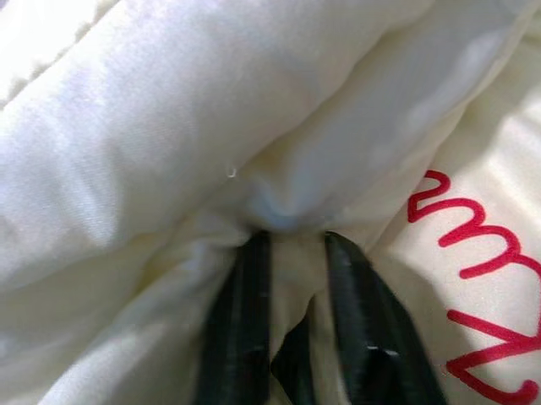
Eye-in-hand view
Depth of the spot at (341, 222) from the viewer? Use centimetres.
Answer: 10.3 cm
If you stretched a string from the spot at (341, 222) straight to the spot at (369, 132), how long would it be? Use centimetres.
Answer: 2.8 cm
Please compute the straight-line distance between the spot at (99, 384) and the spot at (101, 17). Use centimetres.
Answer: 7.1 cm
